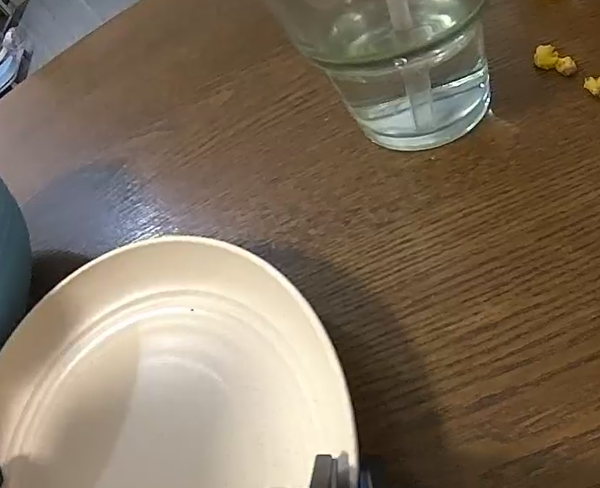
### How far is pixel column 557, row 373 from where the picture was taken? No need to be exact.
0.16 metres

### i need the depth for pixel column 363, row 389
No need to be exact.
0.19 metres

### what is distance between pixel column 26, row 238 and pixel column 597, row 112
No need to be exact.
0.28 metres

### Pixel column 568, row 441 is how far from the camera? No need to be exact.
0.15 metres

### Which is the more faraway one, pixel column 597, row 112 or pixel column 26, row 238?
pixel column 26, row 238

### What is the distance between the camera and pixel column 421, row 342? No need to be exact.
0.19 metres

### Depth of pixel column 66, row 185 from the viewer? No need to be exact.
0.34 metres

